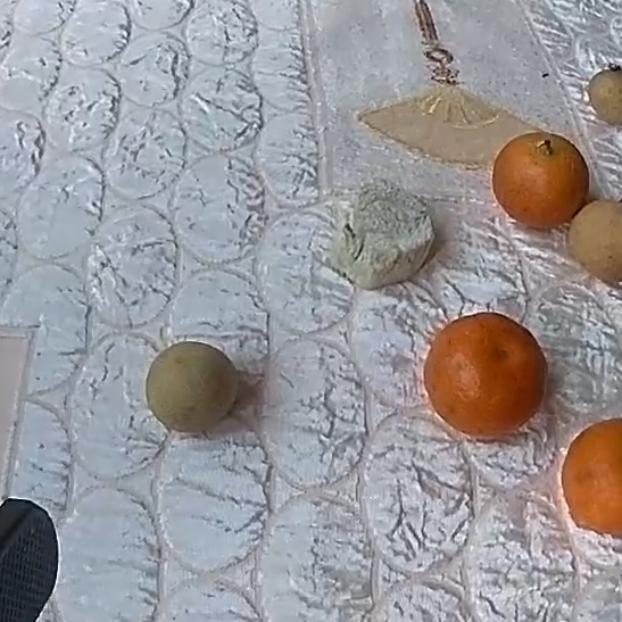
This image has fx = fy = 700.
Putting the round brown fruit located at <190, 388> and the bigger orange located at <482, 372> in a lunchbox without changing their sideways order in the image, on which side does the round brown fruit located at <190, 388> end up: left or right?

left

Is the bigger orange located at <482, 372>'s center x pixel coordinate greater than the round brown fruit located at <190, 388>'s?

yes

